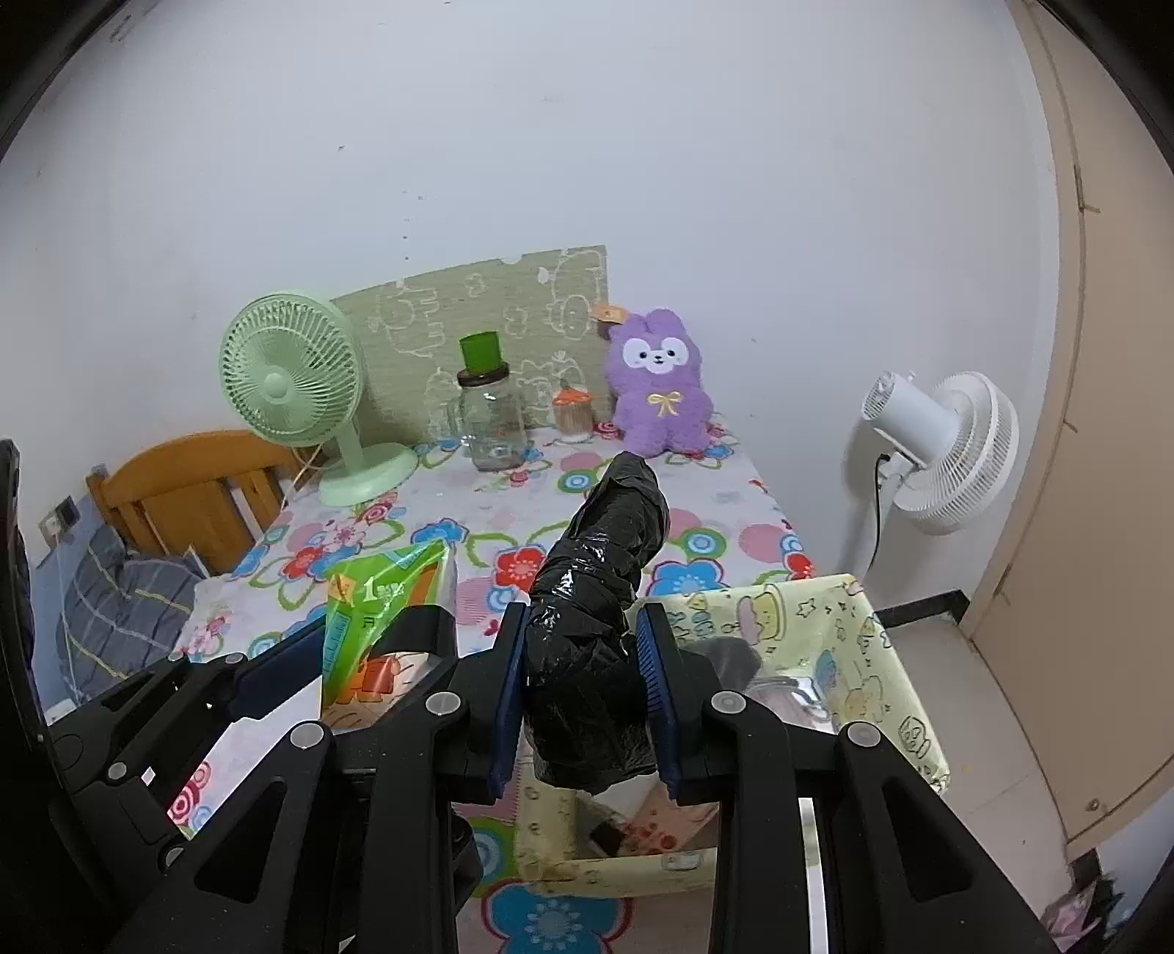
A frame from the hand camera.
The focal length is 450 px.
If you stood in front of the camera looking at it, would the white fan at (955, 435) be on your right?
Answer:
no
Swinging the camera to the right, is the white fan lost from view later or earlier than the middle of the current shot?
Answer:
later
